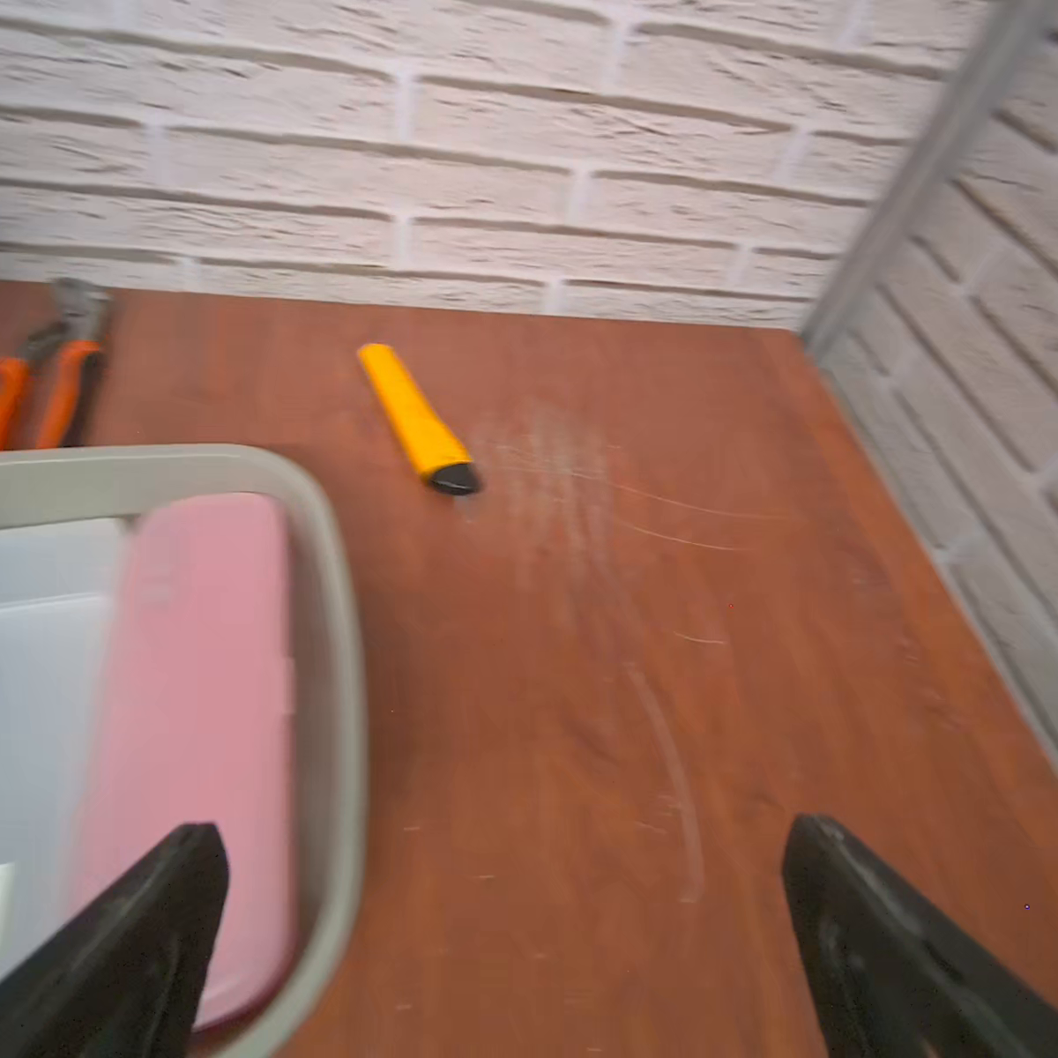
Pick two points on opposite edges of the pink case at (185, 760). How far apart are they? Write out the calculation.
Physical span ≈ 8.1 cm
Edge pixels: (92, 762), (290, 759)
Span in pixels = √((290 - 92)² + (762 - 759)²) = 198 px
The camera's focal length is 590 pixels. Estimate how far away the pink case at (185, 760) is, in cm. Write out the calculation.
Distance = focal length × physical span / span in pixels = 590 × 8.1 / 198 = 24.1 cm
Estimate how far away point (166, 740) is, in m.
0.251
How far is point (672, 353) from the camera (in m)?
0.563
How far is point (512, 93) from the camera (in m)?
0.414
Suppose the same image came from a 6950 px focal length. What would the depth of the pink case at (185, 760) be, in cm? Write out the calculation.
Distance = focal length × physical span / span in pixels = 6950 × 8.1 / 198 = 284.3 cm
